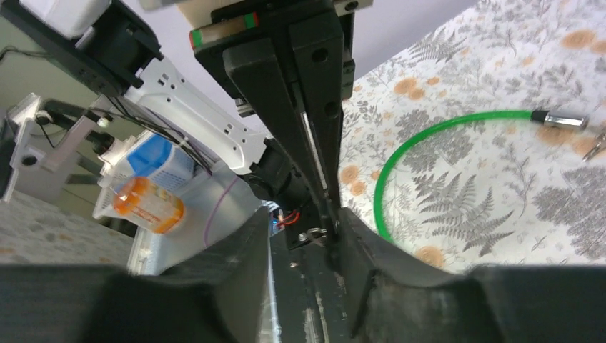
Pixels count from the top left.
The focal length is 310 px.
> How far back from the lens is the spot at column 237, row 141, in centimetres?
46.6 cm.
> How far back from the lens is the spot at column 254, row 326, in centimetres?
10.1 cm.
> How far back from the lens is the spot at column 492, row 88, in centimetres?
50.1 cm.
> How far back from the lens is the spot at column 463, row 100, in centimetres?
52.0 cm.
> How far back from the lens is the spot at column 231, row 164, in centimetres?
48.3 cm.
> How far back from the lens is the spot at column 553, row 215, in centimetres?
35.3 cm.
